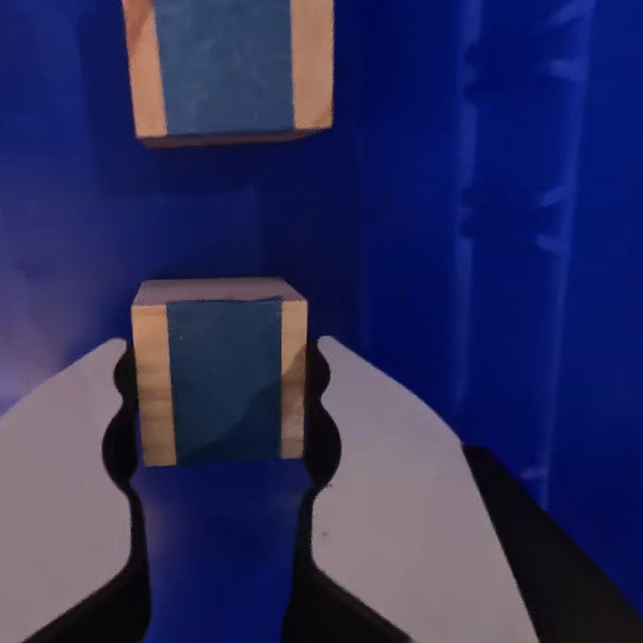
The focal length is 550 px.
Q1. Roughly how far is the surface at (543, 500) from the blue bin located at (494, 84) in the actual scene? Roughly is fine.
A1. about 7 cm

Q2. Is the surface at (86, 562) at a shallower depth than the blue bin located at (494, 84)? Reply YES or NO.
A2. YES

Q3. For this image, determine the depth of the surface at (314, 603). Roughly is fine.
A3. about 7 cm

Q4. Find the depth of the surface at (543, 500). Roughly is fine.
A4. about 10 cm

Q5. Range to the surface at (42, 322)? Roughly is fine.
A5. about 14 cm

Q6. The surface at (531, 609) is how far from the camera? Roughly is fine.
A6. about 7 cm

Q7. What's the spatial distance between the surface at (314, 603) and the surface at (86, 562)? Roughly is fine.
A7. about 3 cm

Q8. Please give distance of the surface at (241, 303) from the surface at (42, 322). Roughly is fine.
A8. about 7 cm

